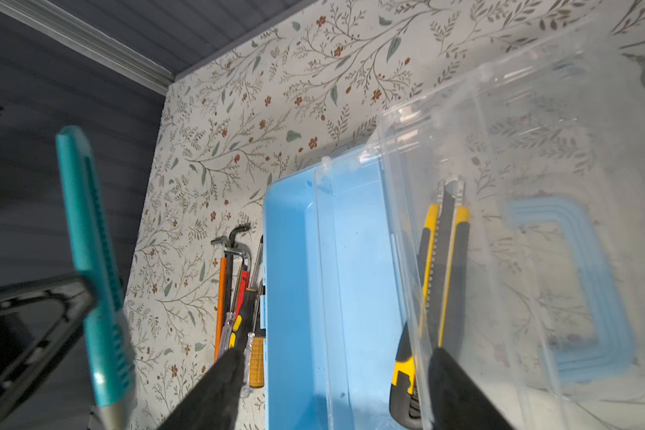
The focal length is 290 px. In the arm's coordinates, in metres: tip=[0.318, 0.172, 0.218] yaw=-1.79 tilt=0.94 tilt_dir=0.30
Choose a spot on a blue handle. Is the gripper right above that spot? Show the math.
Blue handle: at (585, 288)
Spot straight below the gripper: (436, 330)
Error right in the image ≈ 0.092 m
Error up in the image ≈ 0.026 m
Image right, in the arm's axes = (cos(yaw), sin(yaw)) = (cos(-1.79), sin(-1.79)) = (-0.217, -0.976)
Image up, in the arm's axes = (-sin(yaw), cos(yaw)) = (0.976, -0.217)
Move = error right × image right + error up × image up = 0.092 × (-0.217, -0.976) + 0.026 × (0.976, -0.217) = (0.005, -0.095) m
Goal = tip + move = (0.318, 0.172) + (0.005, -0.095) = (0.323, 0.077) m
Distance to move = √(0.005² + (-0.095)²) = 0.095 m
Lined up (within 0.02 m)? 0.095 ≥ 0.02, so no
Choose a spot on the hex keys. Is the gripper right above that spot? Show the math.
Hex keys: at (230, 238)
Spot straight below the gripper: (436, 330)
Error right in the image ≈ -0.337 m
Error up in the image ≈ 0.106 m
Image right, in the arm's axes = (cos(yaw), sin(yaw)) = (cos(-1.79), sin(-1.79)) = (-0.217, -0.976)
Image up, in the arm's axes = (-sin(yaw), cos(yaw)) = (0.976, -0.217)
Move = error right × image right + error up × image up = -0.337 × (-0.217, -0.976) + 0.106 × (0.976, -0.217) = (0.177, 0.306) m
Goal = tip + move = (0.318, 0.172) + (0.177, 0.306) = (0.495, 0.478) m
Distance to move = √(0.177² + 0.306²) = 0.354 m
Lined up (within 0.02 m)? 0.354 ≥ 0.02, so no
